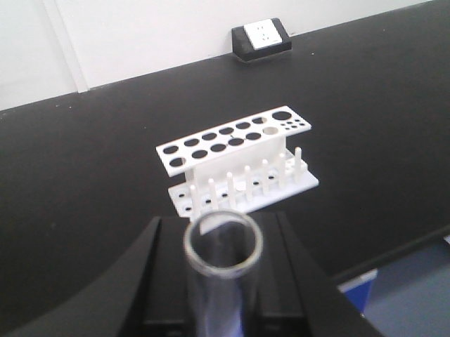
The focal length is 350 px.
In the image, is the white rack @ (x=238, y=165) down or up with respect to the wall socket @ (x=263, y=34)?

down

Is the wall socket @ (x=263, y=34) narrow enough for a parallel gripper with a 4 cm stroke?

no

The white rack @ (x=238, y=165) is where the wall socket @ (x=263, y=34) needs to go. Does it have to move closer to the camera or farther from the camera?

closer

